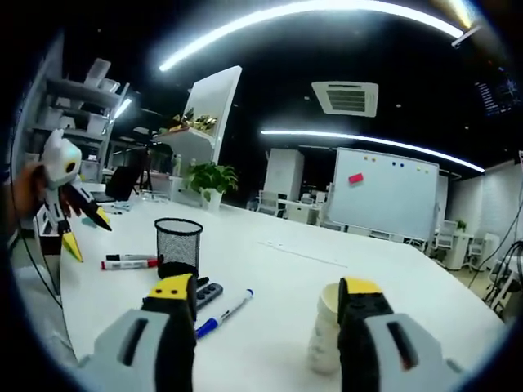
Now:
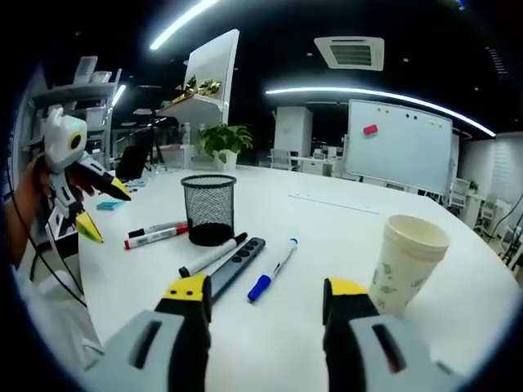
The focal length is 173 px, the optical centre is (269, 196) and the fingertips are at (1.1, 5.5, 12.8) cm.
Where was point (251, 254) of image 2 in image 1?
[206, 298]
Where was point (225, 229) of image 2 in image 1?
[191, 270]
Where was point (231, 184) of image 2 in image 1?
[198, 233]
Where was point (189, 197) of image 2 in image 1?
[159, 236]
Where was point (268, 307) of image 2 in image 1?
[214, 346]
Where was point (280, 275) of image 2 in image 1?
[229, 320]
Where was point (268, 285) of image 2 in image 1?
[214, 327]
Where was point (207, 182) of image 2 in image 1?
[176, 227]
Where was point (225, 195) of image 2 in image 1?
[192, 241]
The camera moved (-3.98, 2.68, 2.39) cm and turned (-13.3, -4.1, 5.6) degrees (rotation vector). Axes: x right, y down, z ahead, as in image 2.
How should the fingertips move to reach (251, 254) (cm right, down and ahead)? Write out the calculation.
In image 1: (206, 298)
Lens distortion: too large to triangulate
Depth by eye ≈ 21.9 cm
Right of the camera ≈ -2.4 cm
Down from the camera ≈ 7.7 cm
From the fingertips = (right, down, depth) − fingertips = (-2.4, 7.7, 21.9) − (1.1, 5.5, 12.8) = (-3.5, 2.2, 9.1) cm
If I closed now, would that point be between the fingertips? no
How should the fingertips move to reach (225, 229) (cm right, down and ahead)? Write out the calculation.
In image 1: (191, 270)
Lens distortion: too large to triangulate
Depth by eye ≈ 25.7 cm
Right of the camera ≈ -6.7 cm
Down from the camera ≈ 5.1 cm
From the fingertips = (right, down, depth) − fingertips = (-6.7, 5.1, 25.7) − (1.1, 5.5, 12.8) = (-7.8, -0.4, 12.9) cm
If I closed now, would that point be between the fingertips? no
